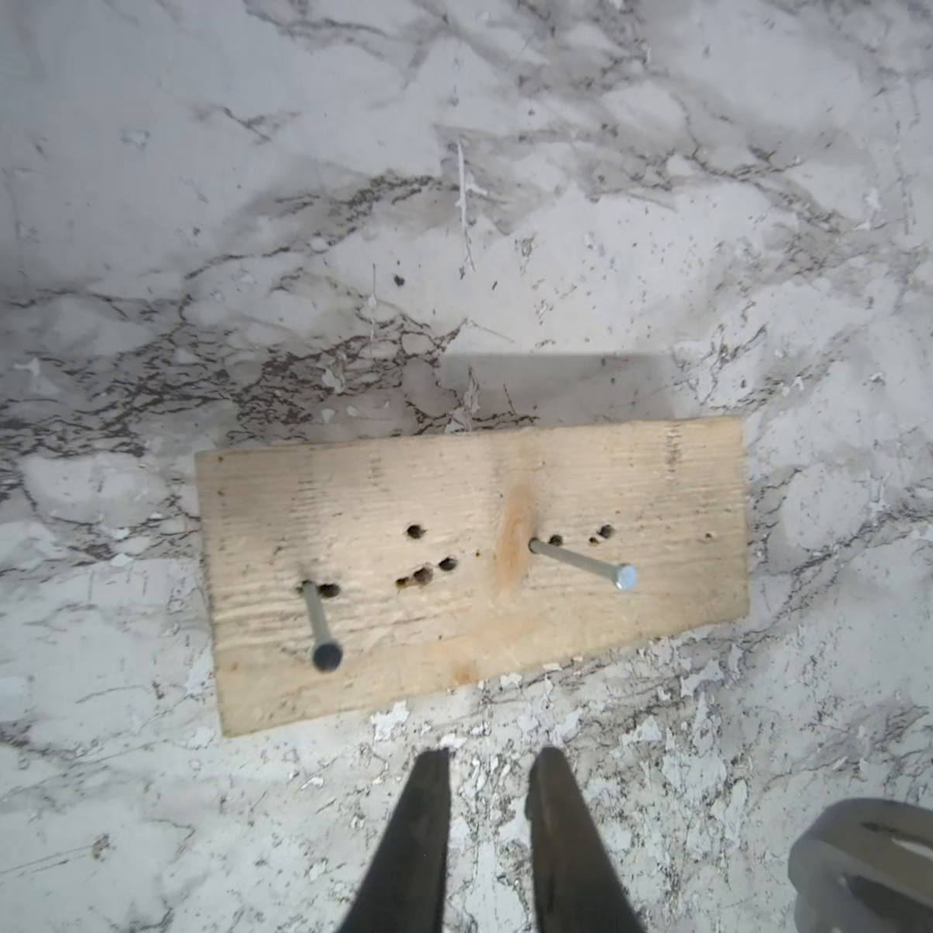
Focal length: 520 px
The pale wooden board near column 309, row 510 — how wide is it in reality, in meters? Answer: 0.078
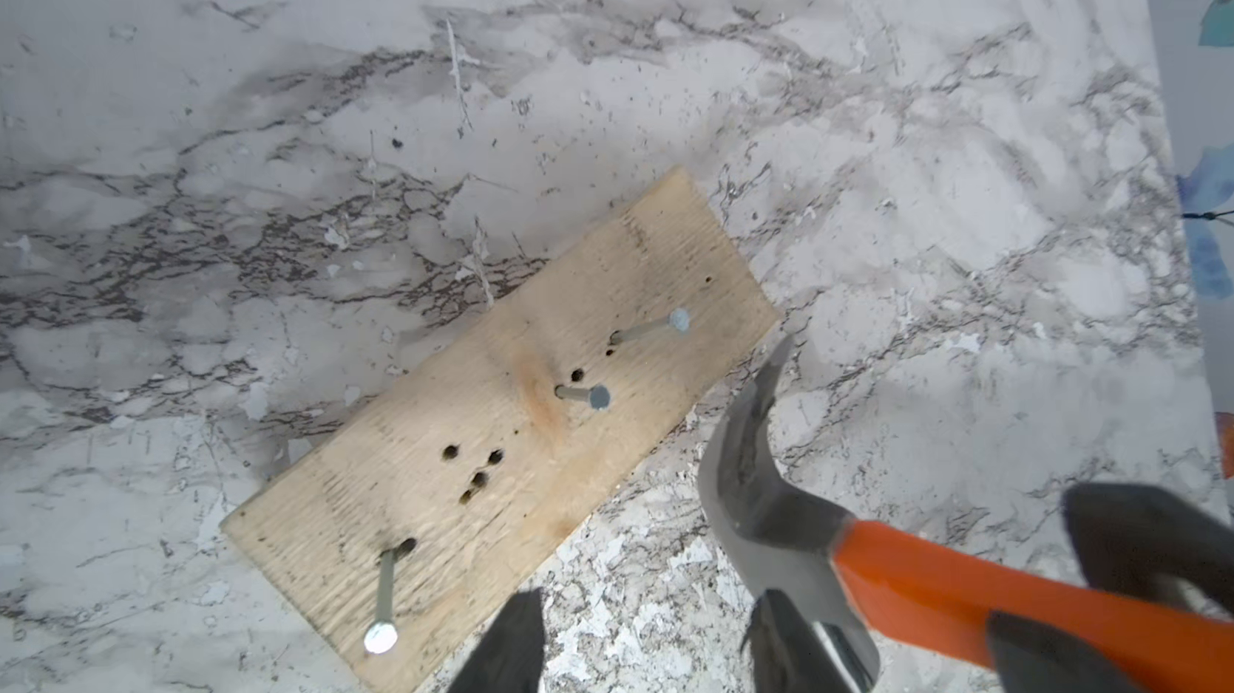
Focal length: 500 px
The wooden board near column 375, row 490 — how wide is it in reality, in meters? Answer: 0.078
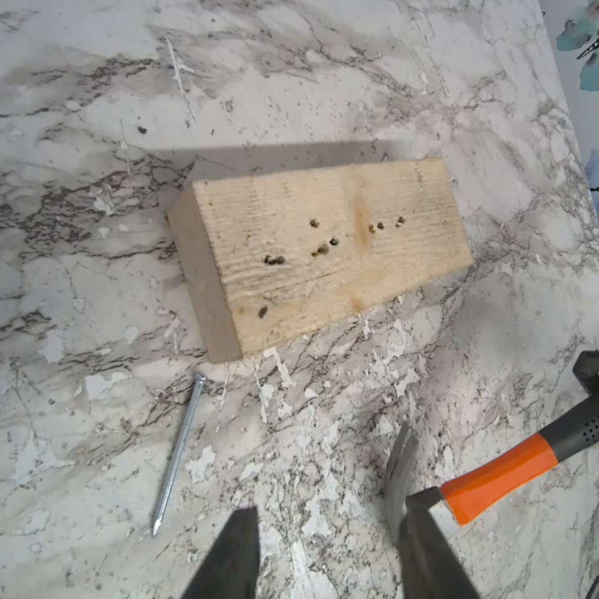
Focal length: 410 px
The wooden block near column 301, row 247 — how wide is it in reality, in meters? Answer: 0.077
